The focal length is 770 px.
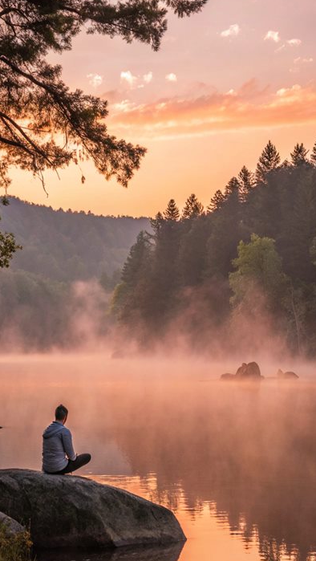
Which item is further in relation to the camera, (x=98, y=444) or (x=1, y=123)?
(x=98, y=444)

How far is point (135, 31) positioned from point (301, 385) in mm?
50759

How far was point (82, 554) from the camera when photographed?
13919mm

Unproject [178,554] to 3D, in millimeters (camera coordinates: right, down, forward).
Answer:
(374, 5012, 14044)

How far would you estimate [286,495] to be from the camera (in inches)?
752

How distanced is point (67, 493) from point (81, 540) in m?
0.88

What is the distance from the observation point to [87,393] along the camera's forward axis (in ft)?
182

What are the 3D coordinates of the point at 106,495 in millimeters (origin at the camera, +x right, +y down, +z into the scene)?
(-994, 4133, 14793)

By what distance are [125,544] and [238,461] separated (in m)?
10.6

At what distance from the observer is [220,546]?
14622 millimetres

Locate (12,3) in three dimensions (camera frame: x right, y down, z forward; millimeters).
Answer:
(-3031, -5762, 16077)

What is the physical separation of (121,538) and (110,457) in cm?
1115

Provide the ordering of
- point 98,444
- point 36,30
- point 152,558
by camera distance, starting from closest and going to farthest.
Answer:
point 152,558 → point 36,30 → point 98,444

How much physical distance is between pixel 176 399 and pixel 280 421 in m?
14.4

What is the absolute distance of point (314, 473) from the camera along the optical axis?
73.0 ft

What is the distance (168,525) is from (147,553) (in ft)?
3.51

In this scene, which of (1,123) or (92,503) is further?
(1,123)

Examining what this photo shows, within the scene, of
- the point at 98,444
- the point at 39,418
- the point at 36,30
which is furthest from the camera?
the point at 39,418

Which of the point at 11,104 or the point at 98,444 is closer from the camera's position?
the point at 11,104

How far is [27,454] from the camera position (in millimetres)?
25459

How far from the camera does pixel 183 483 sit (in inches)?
826

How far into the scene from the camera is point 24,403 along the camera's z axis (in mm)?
46425

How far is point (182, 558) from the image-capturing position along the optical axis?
45.4 ft
